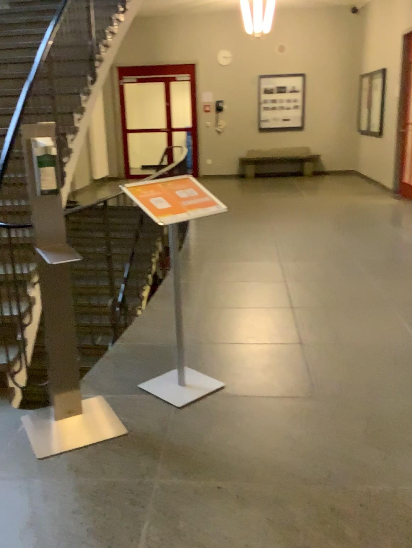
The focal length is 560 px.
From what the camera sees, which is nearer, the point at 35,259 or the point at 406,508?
the point at 406,508

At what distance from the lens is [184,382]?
9.79 ft

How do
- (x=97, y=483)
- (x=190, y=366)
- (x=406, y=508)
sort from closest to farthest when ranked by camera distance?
(x=406, y=508) → (x=97, y=483) → (x=190, y=366)

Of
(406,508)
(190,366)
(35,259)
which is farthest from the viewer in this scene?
(190,366)

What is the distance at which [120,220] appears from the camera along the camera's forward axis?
3.63 metres

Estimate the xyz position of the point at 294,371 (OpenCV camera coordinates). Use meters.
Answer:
(0.48, 0.53, 3.08)

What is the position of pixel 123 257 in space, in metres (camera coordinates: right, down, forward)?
(-0.54, -0.11, 3.69)

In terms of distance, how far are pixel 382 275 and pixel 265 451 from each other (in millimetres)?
2727

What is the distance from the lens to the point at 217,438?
2.47m

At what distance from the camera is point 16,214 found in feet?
9.11

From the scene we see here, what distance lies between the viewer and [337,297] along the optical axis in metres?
4.24

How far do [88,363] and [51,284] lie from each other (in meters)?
0.77

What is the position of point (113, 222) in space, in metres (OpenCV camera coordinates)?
(-0.59, -0.33, 3.54)

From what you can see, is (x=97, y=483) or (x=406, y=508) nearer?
(x=406, y=508)

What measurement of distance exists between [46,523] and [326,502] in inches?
39.0

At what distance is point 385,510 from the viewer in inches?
78.4

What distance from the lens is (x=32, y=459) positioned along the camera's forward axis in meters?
2.32

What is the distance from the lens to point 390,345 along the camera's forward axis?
339 centimetres

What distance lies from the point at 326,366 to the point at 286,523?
130 cm

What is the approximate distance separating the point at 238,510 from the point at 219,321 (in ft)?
6.21

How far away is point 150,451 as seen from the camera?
7.76 ft

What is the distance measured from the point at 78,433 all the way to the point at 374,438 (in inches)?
50.7
